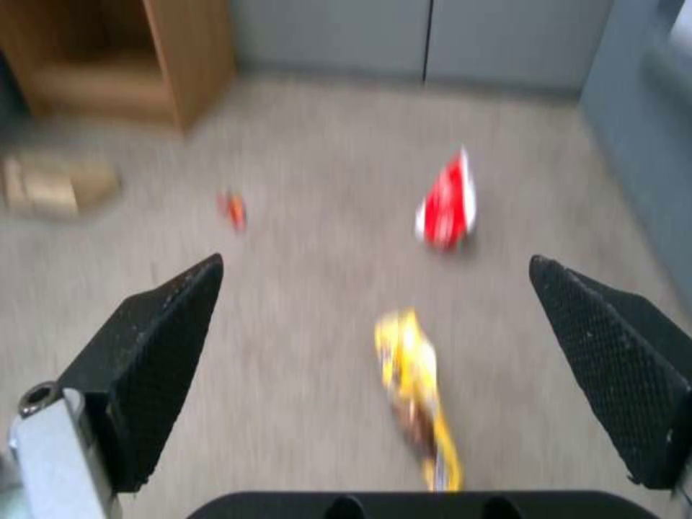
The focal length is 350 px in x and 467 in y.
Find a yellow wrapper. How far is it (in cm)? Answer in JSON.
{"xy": [418, 397], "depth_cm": 40.2}
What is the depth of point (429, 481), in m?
0.376
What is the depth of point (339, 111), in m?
0.899
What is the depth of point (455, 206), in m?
0.587
